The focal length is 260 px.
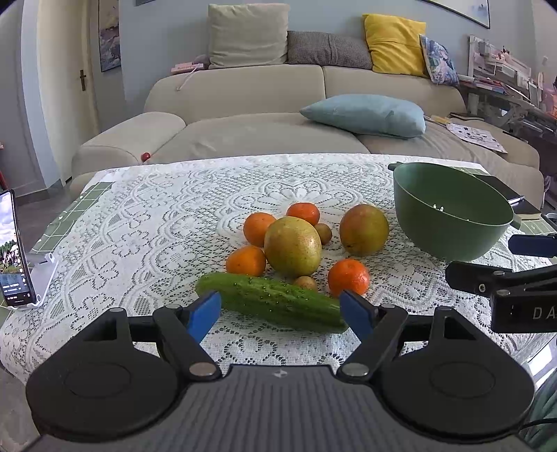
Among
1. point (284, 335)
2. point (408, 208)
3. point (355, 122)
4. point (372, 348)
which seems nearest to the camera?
point (372, 348)

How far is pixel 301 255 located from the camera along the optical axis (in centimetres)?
26.2

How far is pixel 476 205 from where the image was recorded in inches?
13.71

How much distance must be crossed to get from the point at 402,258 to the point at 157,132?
3.326ft

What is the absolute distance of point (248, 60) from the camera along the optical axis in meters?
1.178

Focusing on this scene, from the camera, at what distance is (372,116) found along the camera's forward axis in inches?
30.86

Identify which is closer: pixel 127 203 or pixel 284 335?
pixel 284 335

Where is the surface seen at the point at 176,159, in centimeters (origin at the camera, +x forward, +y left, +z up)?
(70.6, 30.6, 21.5)

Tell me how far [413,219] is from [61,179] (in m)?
2.693

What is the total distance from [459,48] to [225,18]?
1.592m

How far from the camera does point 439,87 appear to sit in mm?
1198

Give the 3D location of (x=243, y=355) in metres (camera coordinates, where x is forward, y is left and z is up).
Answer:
(0.214, 0.033, -0.111)

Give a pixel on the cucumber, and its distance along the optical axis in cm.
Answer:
(270, 301), 22.6 cm

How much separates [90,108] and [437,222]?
3.227m

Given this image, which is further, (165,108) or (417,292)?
(165,108)

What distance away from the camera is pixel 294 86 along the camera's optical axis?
1205mm

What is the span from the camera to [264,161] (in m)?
0.613

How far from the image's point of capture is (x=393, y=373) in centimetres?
5.5
